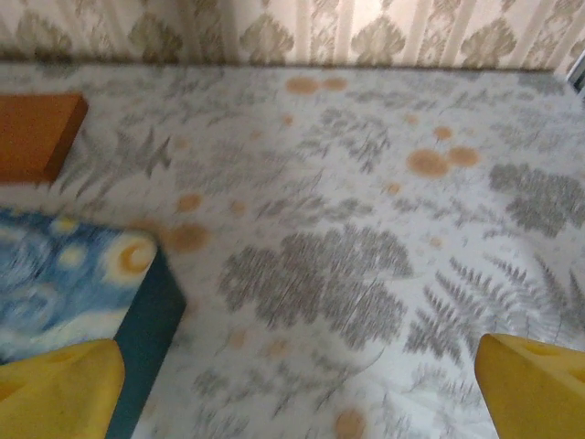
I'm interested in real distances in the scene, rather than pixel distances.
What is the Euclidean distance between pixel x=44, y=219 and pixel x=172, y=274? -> approx. 8.5 centimeters
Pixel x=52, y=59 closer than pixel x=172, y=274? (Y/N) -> N
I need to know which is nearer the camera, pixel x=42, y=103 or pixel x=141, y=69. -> pixel x=42, y=103
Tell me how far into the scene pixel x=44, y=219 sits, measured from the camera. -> approx. 22.0 centimeters
